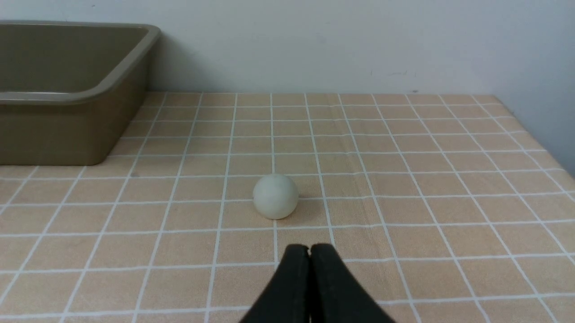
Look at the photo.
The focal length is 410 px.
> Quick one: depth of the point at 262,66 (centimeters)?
55.7 centimeters
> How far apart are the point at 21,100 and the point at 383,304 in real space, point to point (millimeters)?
332 millimeters
